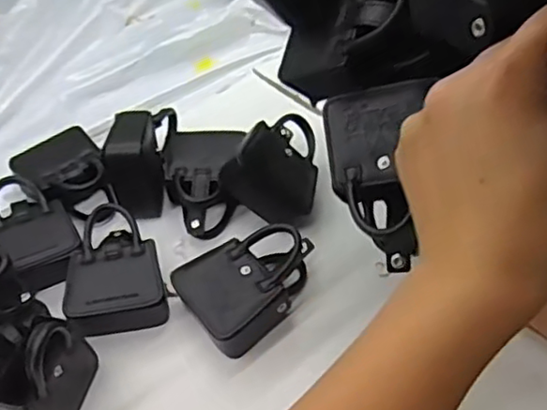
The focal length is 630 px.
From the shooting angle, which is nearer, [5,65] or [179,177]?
[179,177]

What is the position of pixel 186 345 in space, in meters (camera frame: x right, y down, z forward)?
(-0.067, 0.108, 0.467)

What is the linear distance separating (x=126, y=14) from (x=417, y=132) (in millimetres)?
574

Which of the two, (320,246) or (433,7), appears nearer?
(433,7)

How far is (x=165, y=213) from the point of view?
556 millimetres

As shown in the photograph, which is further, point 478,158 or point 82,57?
point 82,57

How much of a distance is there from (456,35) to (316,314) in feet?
0.74

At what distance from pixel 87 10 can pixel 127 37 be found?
2.10 inches

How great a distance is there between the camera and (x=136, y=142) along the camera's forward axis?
1.654 ft

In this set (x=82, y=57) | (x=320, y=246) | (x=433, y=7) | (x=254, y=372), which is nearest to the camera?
(x=433, y=7)

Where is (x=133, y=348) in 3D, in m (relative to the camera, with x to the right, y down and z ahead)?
(-0.107, 0.110, 0.466)

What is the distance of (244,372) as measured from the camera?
44.9cm

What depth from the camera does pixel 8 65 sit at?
2.358 ft

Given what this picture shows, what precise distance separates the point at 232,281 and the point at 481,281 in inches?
10.18

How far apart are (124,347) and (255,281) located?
0.373ft

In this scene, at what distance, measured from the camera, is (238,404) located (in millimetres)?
431

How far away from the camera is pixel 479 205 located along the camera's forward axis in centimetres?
23.8

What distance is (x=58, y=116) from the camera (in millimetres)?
659

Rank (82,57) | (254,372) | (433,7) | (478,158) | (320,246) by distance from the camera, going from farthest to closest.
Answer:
(82,57), (320,246), (254,372), (433,7), (478,158)

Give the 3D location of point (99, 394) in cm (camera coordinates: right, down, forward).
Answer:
(-12.7, 13.9, 44.0)

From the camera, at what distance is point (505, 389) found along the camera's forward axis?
42.7 centimetres

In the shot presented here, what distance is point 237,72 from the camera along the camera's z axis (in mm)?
686

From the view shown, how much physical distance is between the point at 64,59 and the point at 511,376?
21.79 inches
